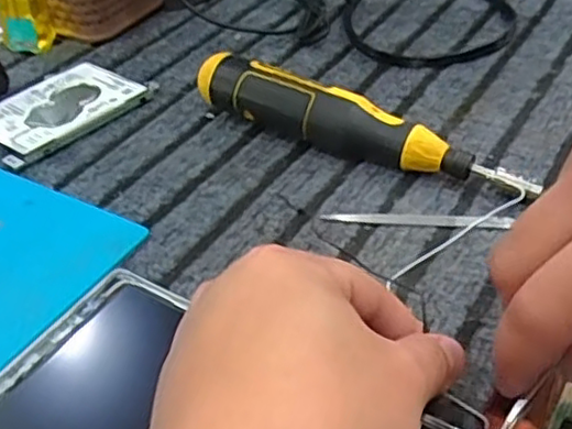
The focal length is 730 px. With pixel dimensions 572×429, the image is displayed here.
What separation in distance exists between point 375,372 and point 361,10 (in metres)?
0.421

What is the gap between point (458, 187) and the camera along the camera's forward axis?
15.74 inches

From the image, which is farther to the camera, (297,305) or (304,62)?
(304,62)

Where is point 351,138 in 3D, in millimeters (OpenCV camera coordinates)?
(37, -44, 415)

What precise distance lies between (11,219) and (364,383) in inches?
10.23

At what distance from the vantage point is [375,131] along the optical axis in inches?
16.08

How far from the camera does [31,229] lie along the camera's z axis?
0.390 meters

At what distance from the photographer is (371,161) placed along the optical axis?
42.1 cm

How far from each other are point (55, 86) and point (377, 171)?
0.231 meters

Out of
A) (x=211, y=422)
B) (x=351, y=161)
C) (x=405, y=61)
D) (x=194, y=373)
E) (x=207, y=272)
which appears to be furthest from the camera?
(x=405, y=61)

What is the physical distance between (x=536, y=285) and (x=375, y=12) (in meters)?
0.388

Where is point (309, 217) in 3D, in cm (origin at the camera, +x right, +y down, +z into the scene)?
(1.3, 0.1, 39.3)

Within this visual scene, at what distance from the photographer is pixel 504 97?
47.0cm

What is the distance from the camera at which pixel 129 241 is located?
379 millimetres

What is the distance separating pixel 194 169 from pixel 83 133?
0.082 m

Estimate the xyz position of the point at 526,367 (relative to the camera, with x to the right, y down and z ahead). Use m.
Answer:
(0.079, 0.050, 0.236)

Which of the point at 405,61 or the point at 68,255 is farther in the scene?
the point at 405,61

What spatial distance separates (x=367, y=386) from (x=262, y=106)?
0.256 meters

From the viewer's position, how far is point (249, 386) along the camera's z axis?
19.0 centimetres

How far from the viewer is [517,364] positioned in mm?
237

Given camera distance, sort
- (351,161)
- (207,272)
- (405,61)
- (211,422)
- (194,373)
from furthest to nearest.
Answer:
(405,61) → (351,161) → (207,272) → (194,373) → (211,422)

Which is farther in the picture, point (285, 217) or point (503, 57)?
point (503, 57)

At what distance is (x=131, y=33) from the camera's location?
0.565 meters
